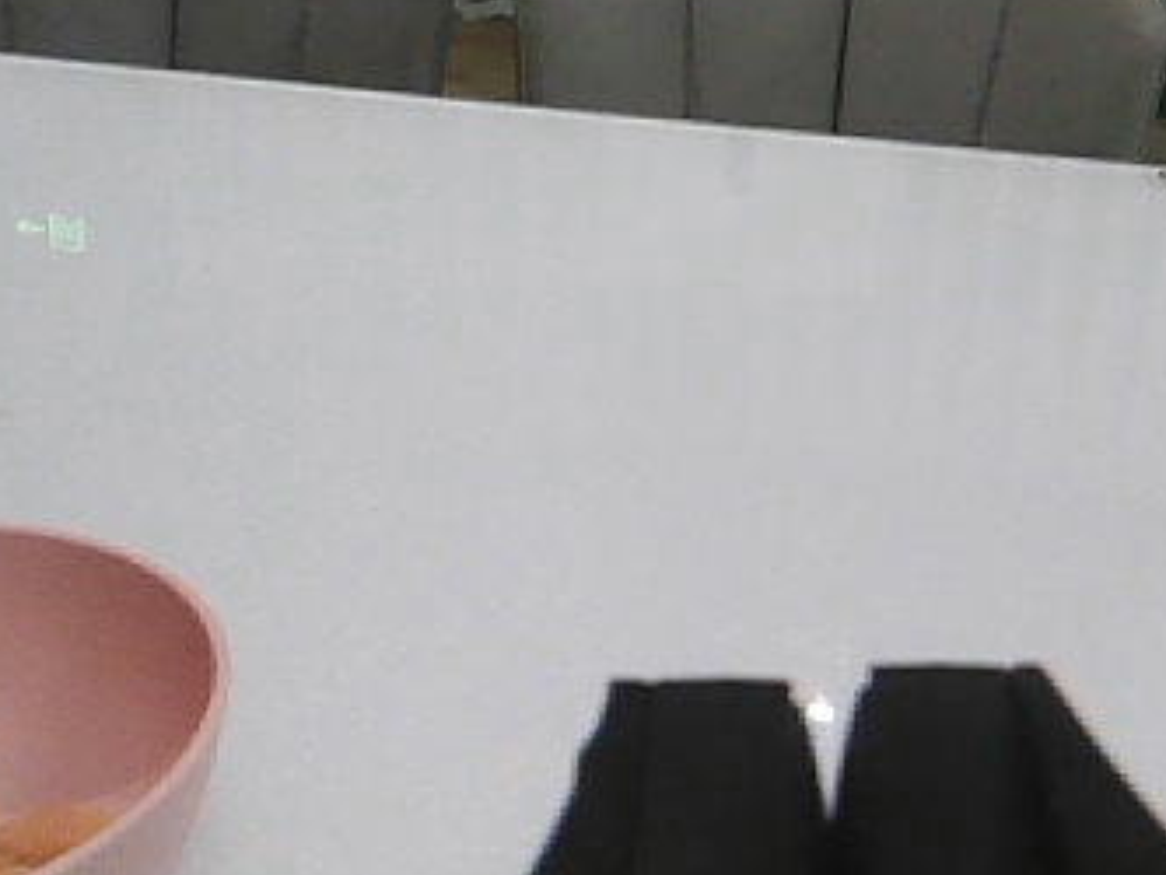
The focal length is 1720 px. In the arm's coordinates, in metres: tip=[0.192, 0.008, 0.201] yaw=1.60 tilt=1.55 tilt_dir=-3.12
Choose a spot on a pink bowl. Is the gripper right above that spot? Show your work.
Pink bowl: pixel (15, 659)
Going straight down, the gripper lands at: (833, 804)
Error right in the picture: about -0.168 m
Error up in the picture: about 0.230 m
Picture right, in the arm's axes = (cos(yaw), sin(yaw)) = (cos(1.60), sin(1.60)) = (-0.029, 1.000)
Picture up, in the arm's axes = (-sin(yaw), cos(yaw)) = (-1.000, -0.029)
Move = error right * picture right + error up * picture up = -0.168 * (-0.029, 1.000) + 0.230 * (-1.000, -0.029) = (-0.225, -0.175) m
Target = tip + move = (0.192, 0.008) + (-0.225, -0.175) = (-0.033, -0.167) m
Distance to move = sqrt((-0.225)^2 + (-0.175)^2) = 0.285 m
Lined up (within 0.02 m)? 0.285 >= 0.02, so no
